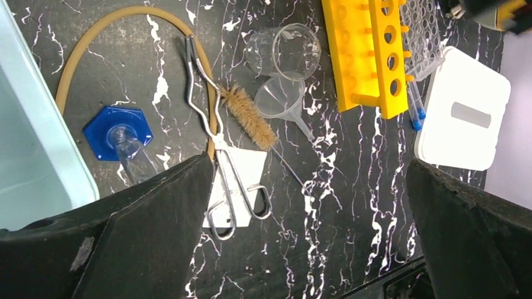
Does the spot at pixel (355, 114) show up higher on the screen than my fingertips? Yep
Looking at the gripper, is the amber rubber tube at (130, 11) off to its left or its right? Left
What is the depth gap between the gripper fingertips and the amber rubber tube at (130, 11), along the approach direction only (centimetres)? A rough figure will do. 18 cm
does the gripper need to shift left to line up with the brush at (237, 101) Yep
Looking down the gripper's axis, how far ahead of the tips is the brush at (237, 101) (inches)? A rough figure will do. 6 in
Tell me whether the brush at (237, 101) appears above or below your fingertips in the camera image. Above
